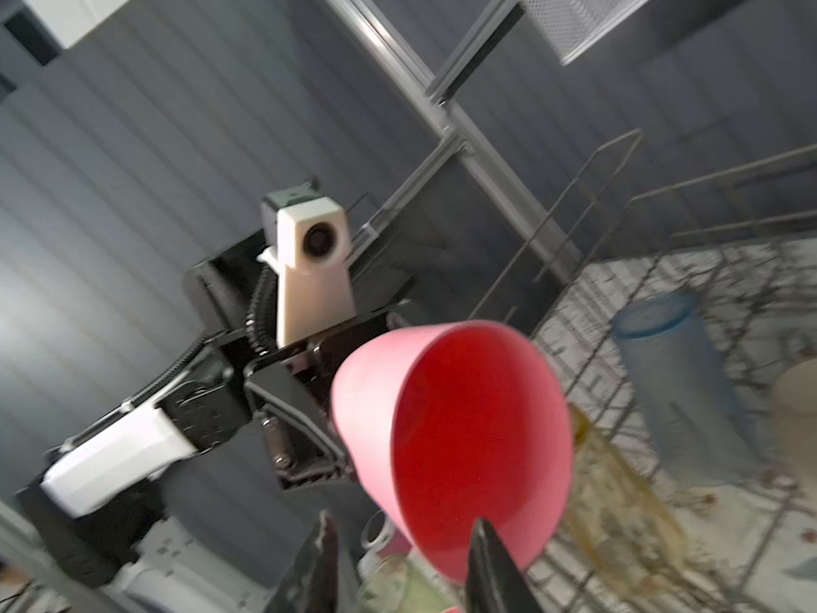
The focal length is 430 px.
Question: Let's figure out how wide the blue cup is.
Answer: approximately 7.4 cm

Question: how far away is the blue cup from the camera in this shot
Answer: approximately 35.0 cm

